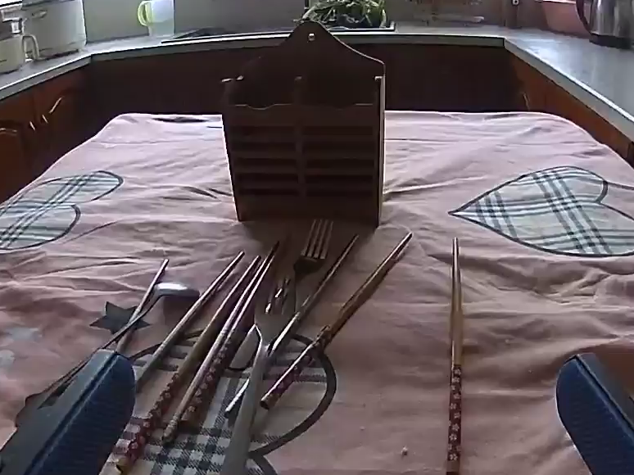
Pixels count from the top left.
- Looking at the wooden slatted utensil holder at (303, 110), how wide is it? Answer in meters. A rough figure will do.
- roughly 0.15 metres
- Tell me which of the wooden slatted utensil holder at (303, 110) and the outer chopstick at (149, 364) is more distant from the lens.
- The wooden slatted utensil holder is further.
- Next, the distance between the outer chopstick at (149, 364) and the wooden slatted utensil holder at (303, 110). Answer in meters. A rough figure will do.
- My estimate is 0.25 metres.
